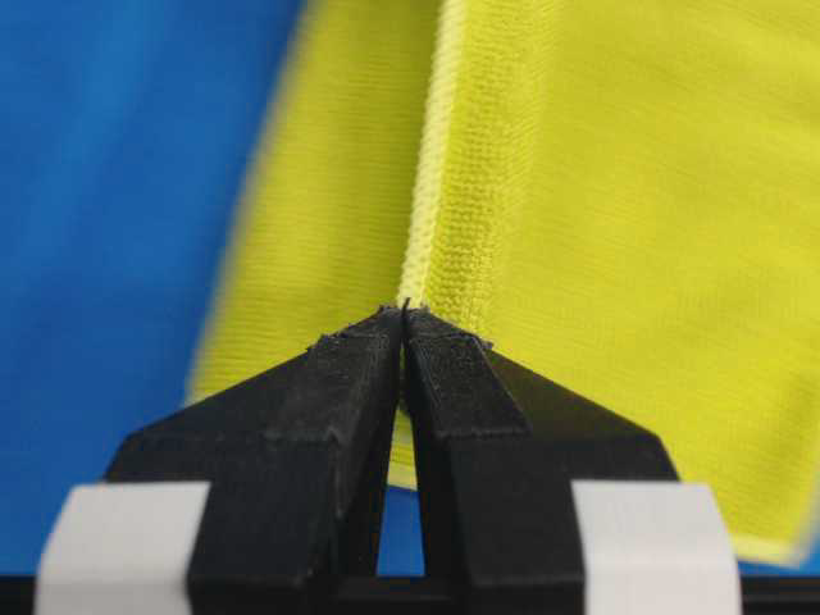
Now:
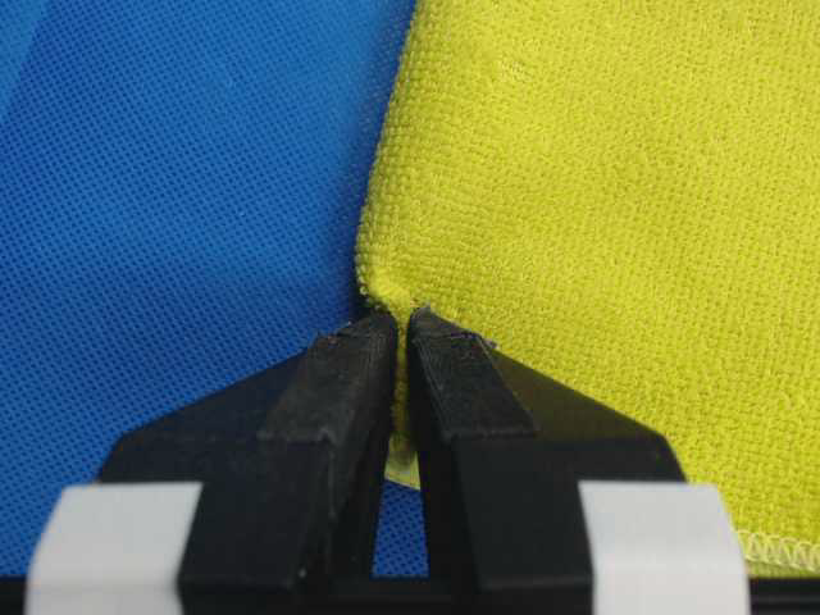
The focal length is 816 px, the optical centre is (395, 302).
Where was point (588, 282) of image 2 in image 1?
hidden
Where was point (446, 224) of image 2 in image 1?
hidden
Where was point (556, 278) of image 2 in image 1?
hidden
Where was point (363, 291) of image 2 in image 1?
hidden
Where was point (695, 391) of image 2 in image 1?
hidden
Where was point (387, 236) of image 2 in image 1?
hidden
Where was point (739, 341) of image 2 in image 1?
hidden
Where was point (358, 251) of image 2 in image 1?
hidden
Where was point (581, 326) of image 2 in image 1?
hidden
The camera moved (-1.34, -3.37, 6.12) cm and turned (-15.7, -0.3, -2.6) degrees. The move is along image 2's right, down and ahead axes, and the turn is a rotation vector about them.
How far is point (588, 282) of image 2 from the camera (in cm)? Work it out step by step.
In image 1: hidden, so can't triangulate
Depth by eye ≈ 16.1 cm
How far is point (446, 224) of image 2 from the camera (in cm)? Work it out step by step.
In image 1: hidden, so can't triangulate
Depth by eye ≈ 16.0 cm
